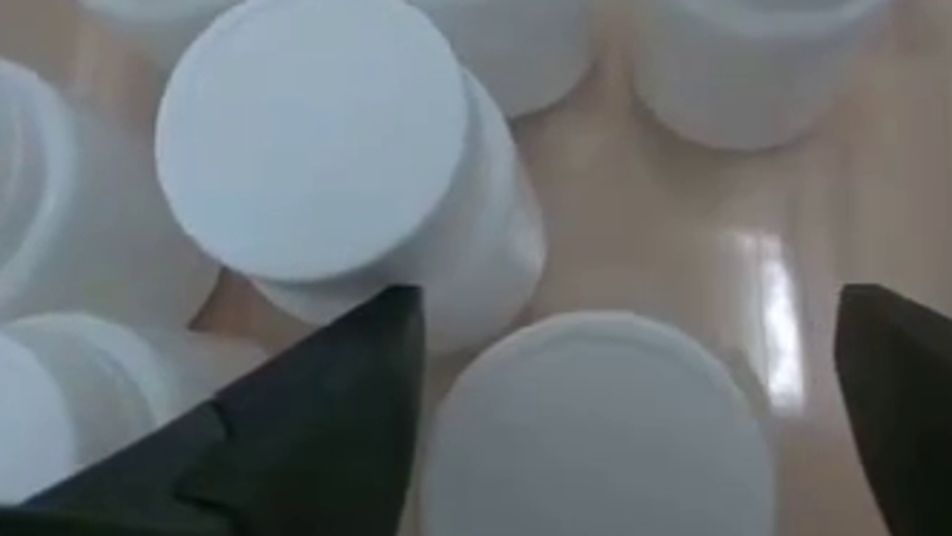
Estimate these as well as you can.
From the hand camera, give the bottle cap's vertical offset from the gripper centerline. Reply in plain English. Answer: That's 6 millimeters down, gripper frame.
